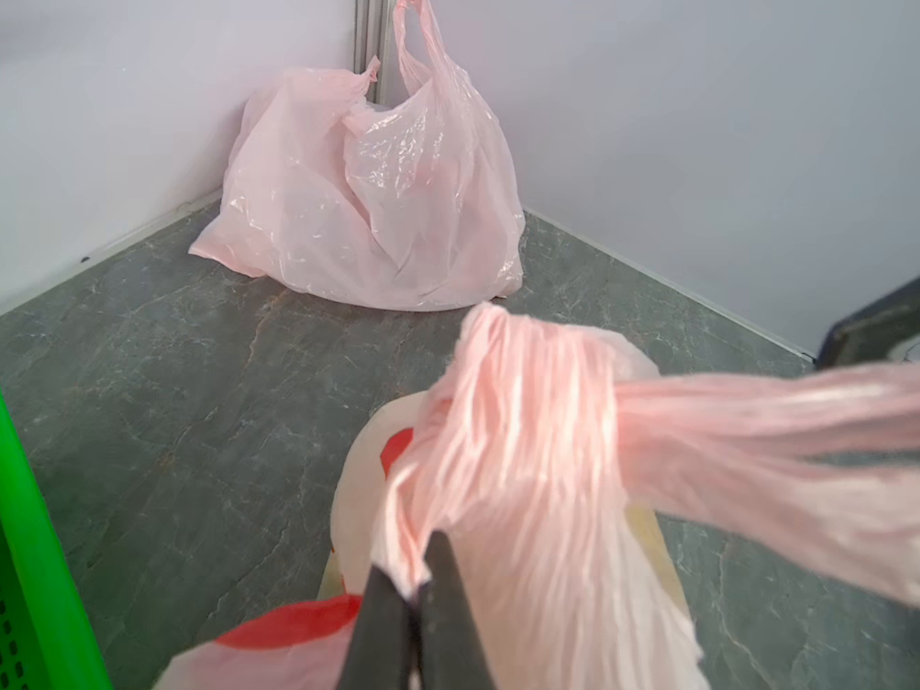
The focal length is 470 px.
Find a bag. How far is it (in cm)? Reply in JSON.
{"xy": [369, 207], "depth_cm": 48.1}
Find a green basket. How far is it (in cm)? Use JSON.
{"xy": [31, 672], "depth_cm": 25.0}
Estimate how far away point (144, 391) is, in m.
0.369
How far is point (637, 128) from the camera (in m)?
0.518
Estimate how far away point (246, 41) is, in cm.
51.4
